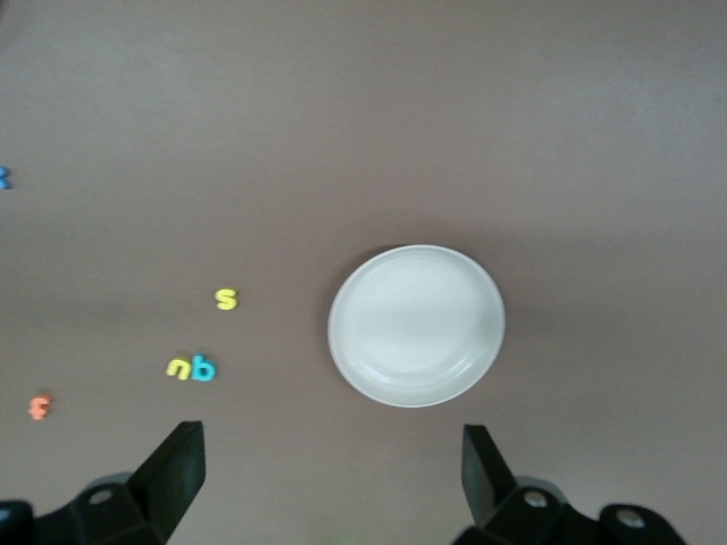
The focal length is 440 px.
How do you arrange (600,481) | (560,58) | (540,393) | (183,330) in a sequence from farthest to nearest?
(600,481) > (540,393) > (183,330) > (560,58)

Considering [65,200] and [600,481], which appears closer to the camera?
[65,200]

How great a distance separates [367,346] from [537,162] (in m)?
0.279

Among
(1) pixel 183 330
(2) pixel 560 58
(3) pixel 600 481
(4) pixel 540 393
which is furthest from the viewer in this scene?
(3) pixel 600 481

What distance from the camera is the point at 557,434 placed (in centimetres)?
56.8

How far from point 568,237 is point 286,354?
0.353 meters

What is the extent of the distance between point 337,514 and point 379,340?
26.3cm

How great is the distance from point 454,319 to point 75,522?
0.449 meters

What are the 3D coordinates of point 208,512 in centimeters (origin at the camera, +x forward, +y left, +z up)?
(57.8, 20.9, -31.6)

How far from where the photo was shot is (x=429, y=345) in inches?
20.60

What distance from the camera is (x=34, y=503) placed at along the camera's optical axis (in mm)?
559

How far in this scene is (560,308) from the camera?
0.520 m

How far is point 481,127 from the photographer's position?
0.461 m

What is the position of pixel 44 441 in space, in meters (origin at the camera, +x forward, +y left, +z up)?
(0.536, 0.396, -0.206)

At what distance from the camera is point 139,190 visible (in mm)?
462

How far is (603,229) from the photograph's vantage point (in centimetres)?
49.7

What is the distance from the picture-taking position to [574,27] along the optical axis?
43.9cm

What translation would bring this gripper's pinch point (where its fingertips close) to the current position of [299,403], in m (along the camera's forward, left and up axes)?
(0.376, 0.071, -0.099)

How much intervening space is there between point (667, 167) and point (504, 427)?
360 millimetres

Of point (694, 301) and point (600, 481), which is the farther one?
point (600, 481)

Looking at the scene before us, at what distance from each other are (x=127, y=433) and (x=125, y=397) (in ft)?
0.162

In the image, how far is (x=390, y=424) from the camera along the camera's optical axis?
1.814 feet

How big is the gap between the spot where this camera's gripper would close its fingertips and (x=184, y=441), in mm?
55

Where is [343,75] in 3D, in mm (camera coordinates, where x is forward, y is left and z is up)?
(441, 23, 200)

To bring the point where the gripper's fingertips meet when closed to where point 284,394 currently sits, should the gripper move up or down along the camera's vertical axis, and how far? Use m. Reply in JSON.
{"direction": "down", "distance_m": 0.087}

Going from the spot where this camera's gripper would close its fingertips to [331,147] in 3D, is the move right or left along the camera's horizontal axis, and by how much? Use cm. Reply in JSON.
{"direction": "left", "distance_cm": 2.6}

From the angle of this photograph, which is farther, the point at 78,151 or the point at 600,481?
the point at 600,481
